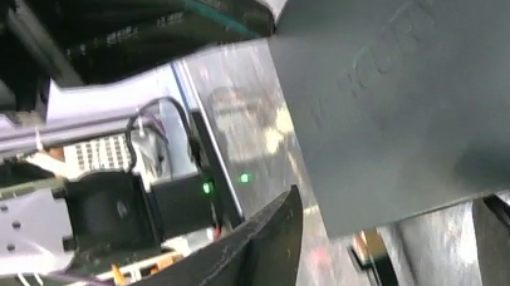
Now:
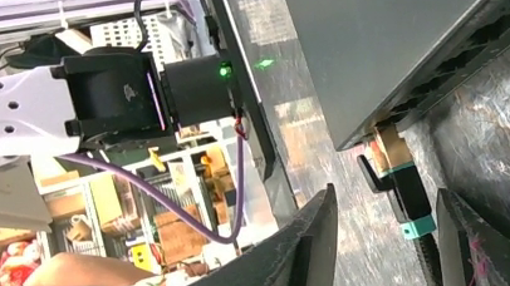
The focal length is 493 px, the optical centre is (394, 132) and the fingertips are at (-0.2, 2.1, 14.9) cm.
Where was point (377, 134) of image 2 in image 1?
[362, 231]
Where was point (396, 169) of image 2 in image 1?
[374, 256]
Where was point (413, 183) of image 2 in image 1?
[388, 268]
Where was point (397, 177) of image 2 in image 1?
[375, 261]
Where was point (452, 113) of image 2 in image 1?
[419, 223]
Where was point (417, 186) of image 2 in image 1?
[391, 271]
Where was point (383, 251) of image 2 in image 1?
out of view
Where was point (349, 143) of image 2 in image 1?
[342, 236]
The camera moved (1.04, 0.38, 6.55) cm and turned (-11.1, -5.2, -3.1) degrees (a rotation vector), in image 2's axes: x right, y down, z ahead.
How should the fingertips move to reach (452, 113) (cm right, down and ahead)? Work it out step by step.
In image 1: (419, 223)
Lens distortion: small
With the camera's turn undone = (419, 223) rotated by (11.1, 5.2, 3.1) degrees = (461, 129)
Shift in y = 129 - 113 = 16 px
Pixels from centre = 129 - 132 = -3 px
Depth = (focal length * move down - pixels from centre * move ahead) / shift = (493 * 0.38 - (-3) * 6.55) / 16 = (187.34 - (-19.65)) / 16 = 206.99 / 16 = 12.9 cm
Right of the camera = (x - centre x) * depth / focal length = (452 - 394) * 12.9 / 493 = 1.5 cm
Down from the camera = (y - centre y) * depth / focal length = (113 - 132) * 12.9 / 493 = -0.5 cm
From the fingertips = (right, down, depth) - fingertips = (1.5, -0.5, 12.9) - (-0.2, 2.1, 14.9) = (1.7, -2.6, -2.0) cm
Between the fingers? no
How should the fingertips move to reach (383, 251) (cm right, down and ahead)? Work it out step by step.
In image 1: out of view, so can't triangulate
Depth by eye ~ 22.7 cm
Right of the camera = (x - centre x) * depth / focal length = (383 - 394) * 22.7 / 493 = -0.5 cm
Down from the camera = (y - centre y) * depth / focal length = (251 - 132) * 22.7 / 493 = 5.5 cm
From the fingertips = (right, down, depth) - fingertips = (-0.5, 5.5, 22.7) - (-0.2, 2.1, 14.9) = (-0.3, 3.4, 7.8) cm
Between the fingers? no
